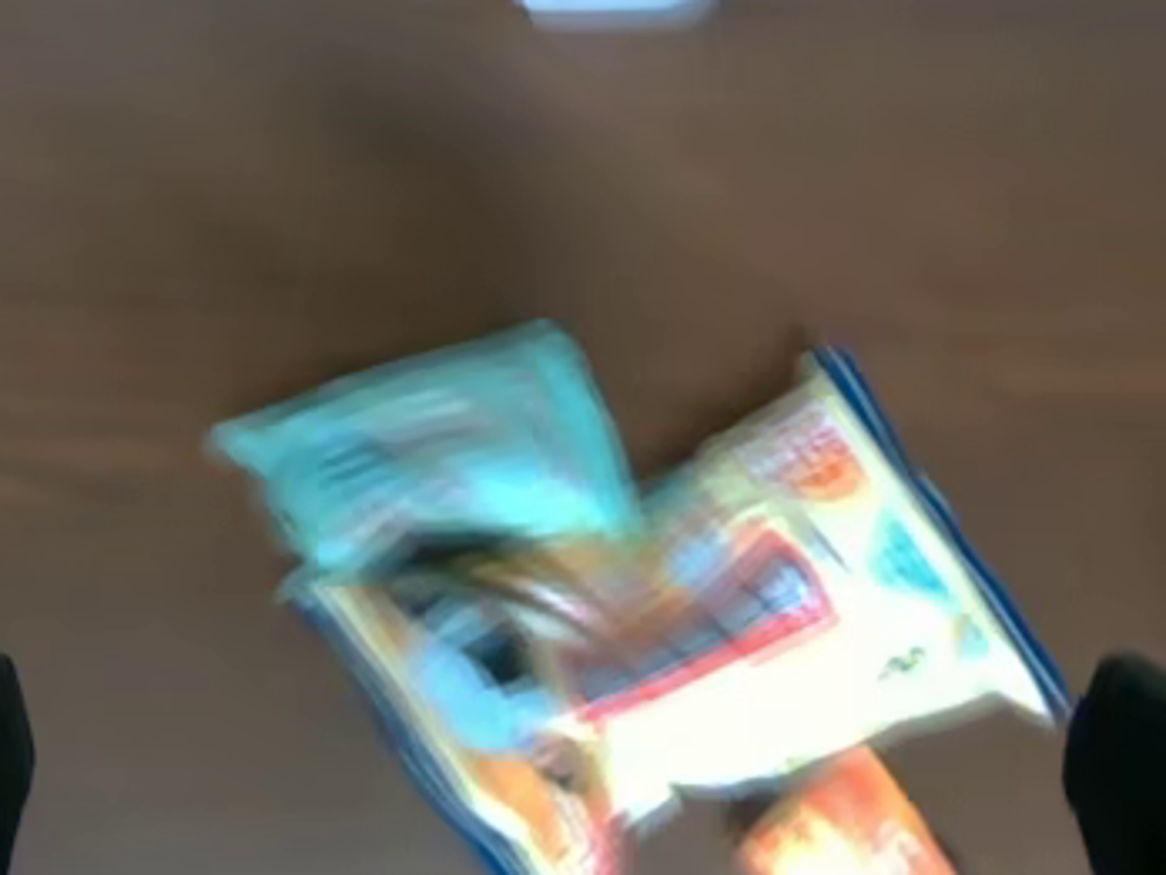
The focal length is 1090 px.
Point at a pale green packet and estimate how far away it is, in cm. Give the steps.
Pixel: (454, 444)
Opposite edges: (279, 516), (607, 421)
Size in pixels = √((607 - 279)² + (516 - 421)²) = 341 px
Real size ≈ 12.1 cm
Depth = focal length · real size / size in pixels = 1090 · 12.1 / 341 = 38.7 cm
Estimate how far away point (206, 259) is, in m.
0.400
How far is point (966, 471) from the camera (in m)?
0.423
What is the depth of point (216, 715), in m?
0.347
